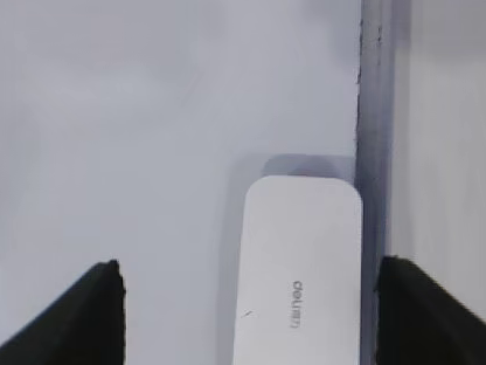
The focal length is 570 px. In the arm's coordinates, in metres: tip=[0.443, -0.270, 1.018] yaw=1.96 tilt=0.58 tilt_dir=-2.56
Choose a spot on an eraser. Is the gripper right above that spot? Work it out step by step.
Eraser: pixel (297, 308)
Where the gripper would land: (282, 273)
Gap right in the picture ≈ 0.007 m
Gap up in the picture ≈ -0.017 m
Picture right, in the arm's axes = (cos(yaw), sin(yaw)) = (cos(1.96), sin(1.96)) = (-0.379, 0.925)
Picture up, in the arm's axes = (-sin(yaw), cos(yaw)) = (-0.925, -0.379)
Move = gap right × picture right + gap up × picture up = 0.007 × (-0.379, 0.925) + (-0.017) × (-0.925, -0.379) = (0.013, 0.013) m
New position = tip + move = (0.443, -0.270) + (0.013, 0.013) = (0.456, -0.257) m
Length of the move = √(0.013² + 0.013²) = 0.018 m
Lined up (within 0.02 m)? 0.018 < 0.02, so yes
